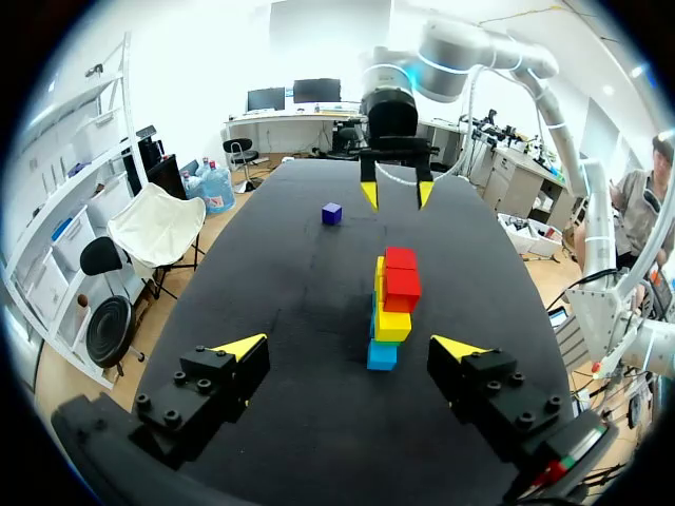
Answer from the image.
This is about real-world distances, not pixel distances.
need distance the spot at (275,414) to the spot at (289,113)
I'd say 280 centimetres.
How far into the scene is the spot at (289,113), counting from the camera?
About 217 centimetres.
what is distance of the spot at (344,200) to the camera
The camera is 54 centimetres from the spot at (344,200).
If you stretched a string from the spot at (286,147) straight to the spot at (208,186), how long would it be?
Straight line: 182 centimetres.
What's the camera's distance to the spot at (208,186)?
Looks like 164 centimetres.
Along the viewing direction, how far away is the spot at (275,414)?
Maybe 20 centimetres.
What's the distance to the spot at (286,147) from the camera position?
About 307 centimetres.
